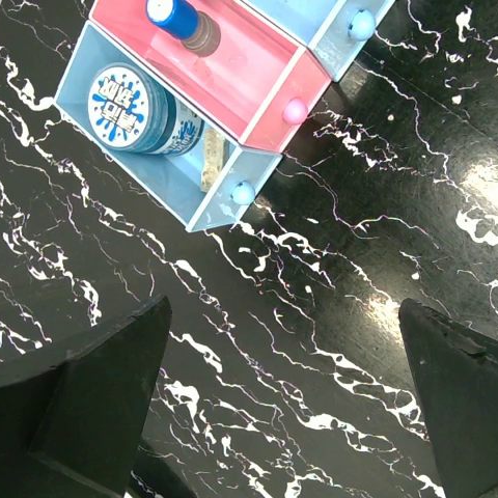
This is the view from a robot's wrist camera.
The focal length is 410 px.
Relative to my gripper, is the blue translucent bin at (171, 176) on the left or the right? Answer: Left
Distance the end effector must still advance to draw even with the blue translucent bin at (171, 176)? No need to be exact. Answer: 19 cm
